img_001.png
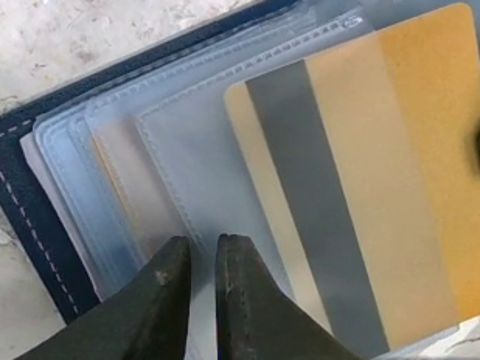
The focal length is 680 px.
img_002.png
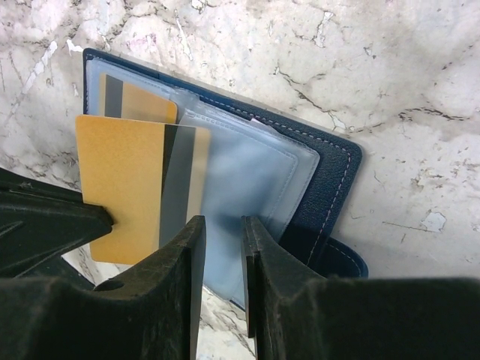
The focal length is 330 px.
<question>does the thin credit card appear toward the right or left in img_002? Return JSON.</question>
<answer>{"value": "left"}</answer>
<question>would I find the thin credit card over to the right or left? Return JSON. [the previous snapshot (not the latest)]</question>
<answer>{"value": "right"}</answer>
